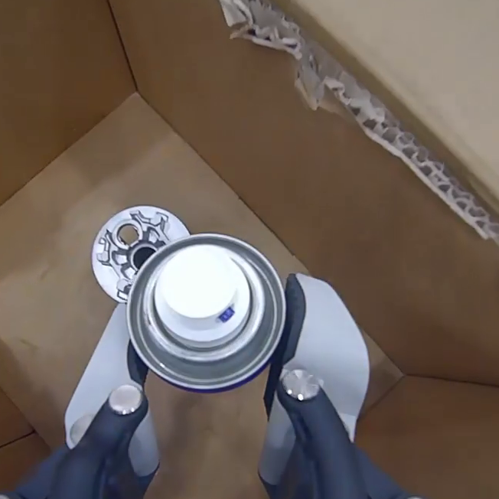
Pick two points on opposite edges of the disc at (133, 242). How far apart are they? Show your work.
Real size ≈ 5.6 cm
Opposite edges: (97, 282), (164, 209)
Size in the image = √((164 − 97)² + (282 − 209)²) = 99 px
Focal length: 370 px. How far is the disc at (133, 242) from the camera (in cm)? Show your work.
Distance = focal length × real size / size in the image = 370 × 5.6 / 99 = 20.9 cm
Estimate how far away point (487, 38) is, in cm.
11.1
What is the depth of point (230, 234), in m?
0.266
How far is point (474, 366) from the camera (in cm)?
18.1
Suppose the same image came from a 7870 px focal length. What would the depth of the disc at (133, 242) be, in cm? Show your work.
Distance = focal length × real size / size in the image = 7870 × 5.6 / 99 = 445.2 cm
